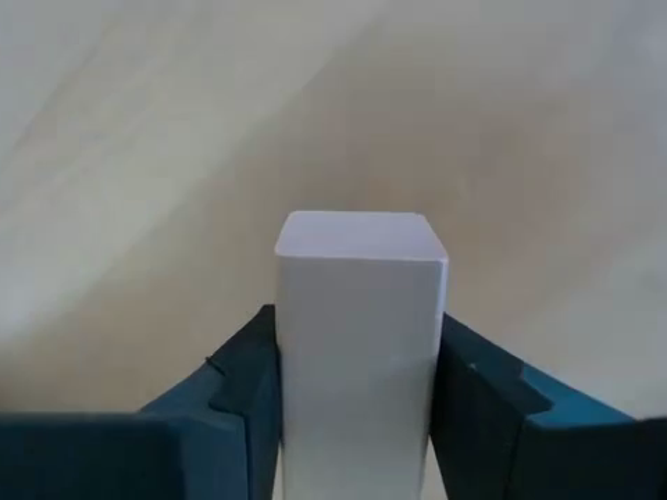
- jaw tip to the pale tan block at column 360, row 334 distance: 3.0 cm.
